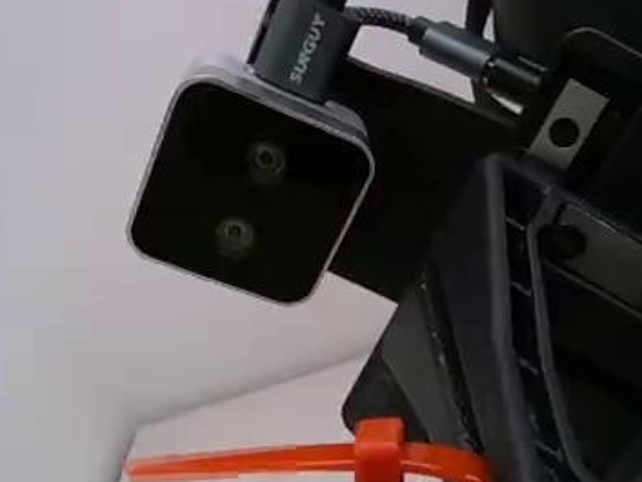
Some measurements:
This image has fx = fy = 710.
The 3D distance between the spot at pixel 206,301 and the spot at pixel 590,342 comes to 83 cm.
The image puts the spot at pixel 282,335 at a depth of 95 cm.
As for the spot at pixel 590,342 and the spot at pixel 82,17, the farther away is the spot at pixel 82,17.
